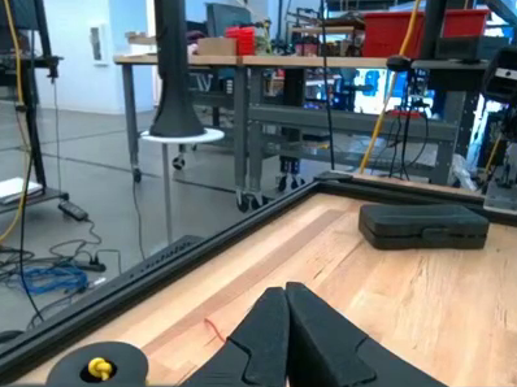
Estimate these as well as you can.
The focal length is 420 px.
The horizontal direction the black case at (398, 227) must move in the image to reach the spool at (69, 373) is left.
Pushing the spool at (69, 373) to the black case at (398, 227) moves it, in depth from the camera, farther
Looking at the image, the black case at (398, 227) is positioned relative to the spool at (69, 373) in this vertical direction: up.
